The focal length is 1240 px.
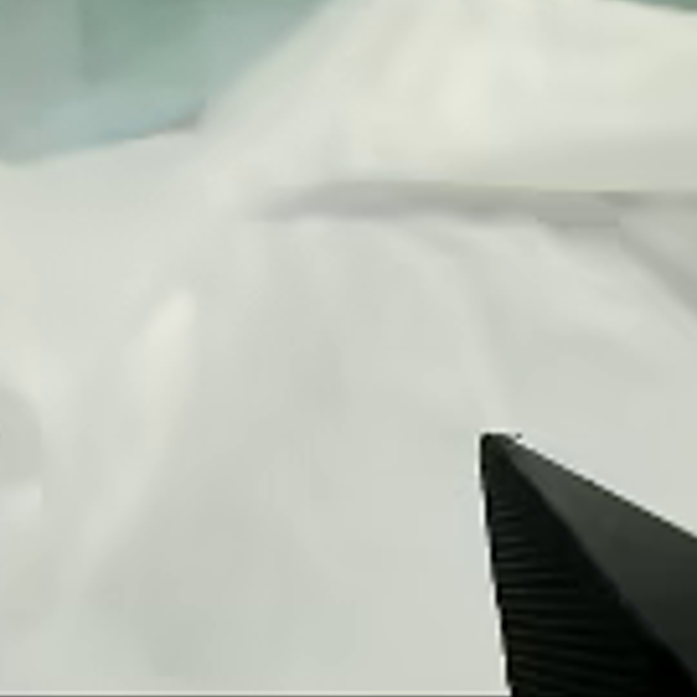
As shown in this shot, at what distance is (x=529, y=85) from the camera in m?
0.42

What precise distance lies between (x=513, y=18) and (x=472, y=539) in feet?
0.58

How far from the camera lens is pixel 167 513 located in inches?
14.61

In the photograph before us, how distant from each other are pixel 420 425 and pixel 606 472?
0.08 metres

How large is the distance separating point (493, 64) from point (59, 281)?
0.542 feet

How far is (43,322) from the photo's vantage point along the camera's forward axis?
1.125 ft

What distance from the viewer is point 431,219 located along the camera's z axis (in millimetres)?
406

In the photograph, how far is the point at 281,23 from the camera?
372mm

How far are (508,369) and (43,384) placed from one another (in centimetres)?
16.4

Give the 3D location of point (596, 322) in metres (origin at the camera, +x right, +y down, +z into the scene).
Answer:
(0.088, -0.009, 0.449)

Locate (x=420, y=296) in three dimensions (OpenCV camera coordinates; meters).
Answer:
(0.024, -0.017, 0.409)

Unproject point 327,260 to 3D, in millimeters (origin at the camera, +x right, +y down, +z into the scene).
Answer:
(-6, -27, 388)

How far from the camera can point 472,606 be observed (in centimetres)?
43.4

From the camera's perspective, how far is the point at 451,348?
418 mm

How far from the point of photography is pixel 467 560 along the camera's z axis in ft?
1.41

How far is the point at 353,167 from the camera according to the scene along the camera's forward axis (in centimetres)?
38.9

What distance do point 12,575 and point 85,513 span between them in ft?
0.09

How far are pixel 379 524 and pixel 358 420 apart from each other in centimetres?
3.6
